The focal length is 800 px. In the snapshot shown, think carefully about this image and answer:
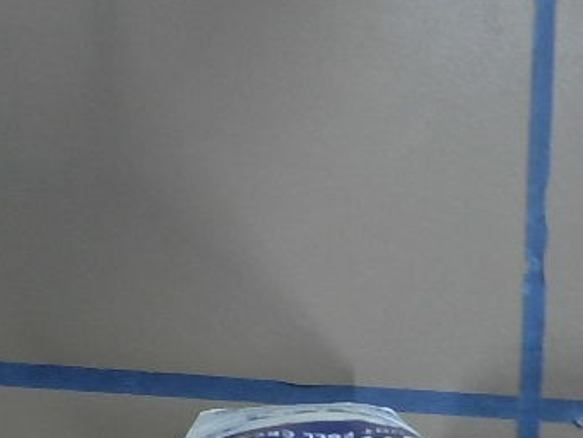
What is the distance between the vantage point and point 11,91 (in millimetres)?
326

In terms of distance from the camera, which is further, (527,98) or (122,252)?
(527,98)

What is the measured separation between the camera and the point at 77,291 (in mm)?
316

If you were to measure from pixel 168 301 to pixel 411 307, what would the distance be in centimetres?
9.9

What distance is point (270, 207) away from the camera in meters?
0.327

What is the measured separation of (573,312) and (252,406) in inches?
5.46

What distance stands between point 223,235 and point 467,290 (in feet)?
0.338

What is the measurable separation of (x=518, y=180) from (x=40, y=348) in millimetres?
208

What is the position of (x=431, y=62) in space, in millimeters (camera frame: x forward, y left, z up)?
(341, -58, 65)

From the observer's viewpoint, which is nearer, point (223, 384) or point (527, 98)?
point (223, 384)

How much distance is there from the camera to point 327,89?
33.6 cm

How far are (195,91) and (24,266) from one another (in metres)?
0.099

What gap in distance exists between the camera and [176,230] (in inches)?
12.70

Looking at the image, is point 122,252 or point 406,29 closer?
point 122,252

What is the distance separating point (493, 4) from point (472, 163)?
69 mm

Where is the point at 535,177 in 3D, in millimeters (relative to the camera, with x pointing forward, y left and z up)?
(338, -102, 17)

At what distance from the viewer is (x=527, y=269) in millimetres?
332

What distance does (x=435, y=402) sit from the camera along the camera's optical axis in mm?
322

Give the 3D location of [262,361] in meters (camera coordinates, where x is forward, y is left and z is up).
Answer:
(0.317, 0.012, -0.058)

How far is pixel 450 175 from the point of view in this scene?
335 millimetres

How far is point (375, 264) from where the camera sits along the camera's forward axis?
1.072ft
